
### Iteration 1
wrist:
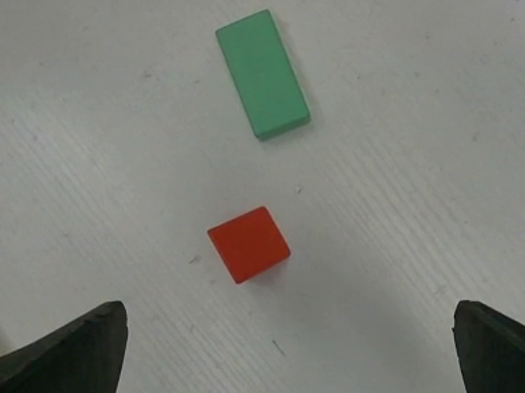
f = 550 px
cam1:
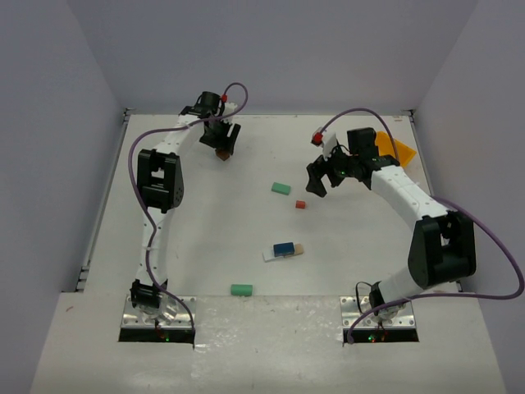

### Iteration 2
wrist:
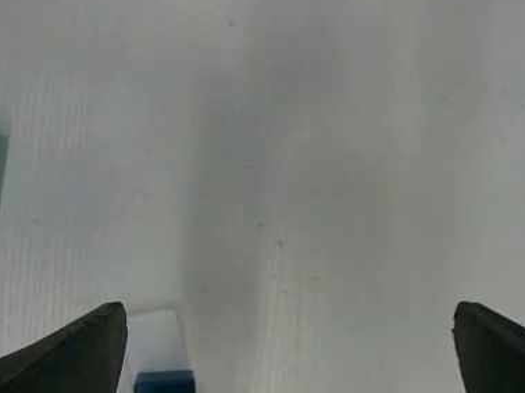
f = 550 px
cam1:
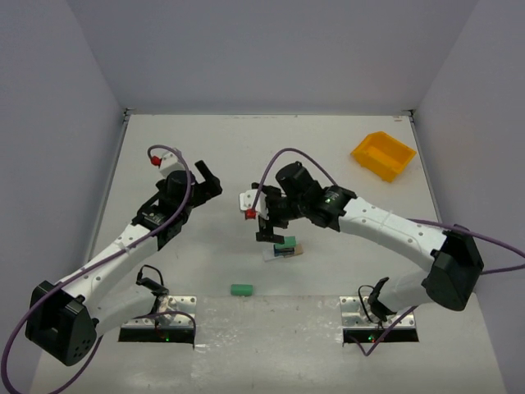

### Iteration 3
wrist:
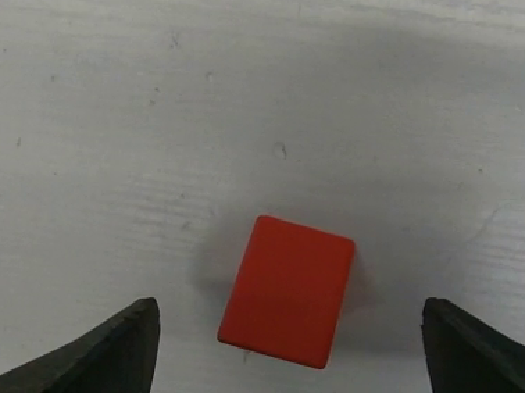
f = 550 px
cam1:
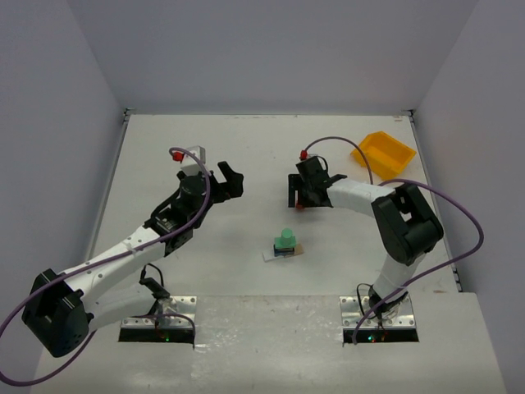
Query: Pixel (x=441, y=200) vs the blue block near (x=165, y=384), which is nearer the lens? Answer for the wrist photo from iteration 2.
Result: The blue block near (x=165, y=384)
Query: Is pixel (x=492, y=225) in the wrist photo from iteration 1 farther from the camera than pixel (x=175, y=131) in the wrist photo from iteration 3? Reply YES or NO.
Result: YES
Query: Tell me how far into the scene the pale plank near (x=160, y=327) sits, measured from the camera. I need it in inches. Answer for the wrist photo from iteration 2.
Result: 11.7 in
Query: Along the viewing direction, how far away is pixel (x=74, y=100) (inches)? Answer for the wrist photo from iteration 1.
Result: 11.8 in
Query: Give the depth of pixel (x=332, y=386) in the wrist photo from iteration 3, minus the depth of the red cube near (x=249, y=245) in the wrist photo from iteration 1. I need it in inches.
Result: -4.2 in
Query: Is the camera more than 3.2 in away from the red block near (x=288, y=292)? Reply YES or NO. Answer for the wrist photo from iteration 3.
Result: YES
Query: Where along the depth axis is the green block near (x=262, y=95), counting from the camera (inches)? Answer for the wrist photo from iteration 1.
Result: 10.8 in
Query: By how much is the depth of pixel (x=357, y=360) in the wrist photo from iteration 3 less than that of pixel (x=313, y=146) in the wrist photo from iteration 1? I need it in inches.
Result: 4.8 in
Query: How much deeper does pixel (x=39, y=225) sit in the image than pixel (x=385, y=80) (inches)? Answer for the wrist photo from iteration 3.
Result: 1.2 in
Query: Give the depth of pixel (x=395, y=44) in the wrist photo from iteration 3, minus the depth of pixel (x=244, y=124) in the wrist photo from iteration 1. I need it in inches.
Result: -6.0 in
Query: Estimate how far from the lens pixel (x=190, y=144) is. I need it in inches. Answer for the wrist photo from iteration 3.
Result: 6.0 in
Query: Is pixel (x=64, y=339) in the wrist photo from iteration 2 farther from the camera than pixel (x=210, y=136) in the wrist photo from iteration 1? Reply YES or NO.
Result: NO
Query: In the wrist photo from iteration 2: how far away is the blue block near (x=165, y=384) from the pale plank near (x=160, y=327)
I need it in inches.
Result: 1.6 in
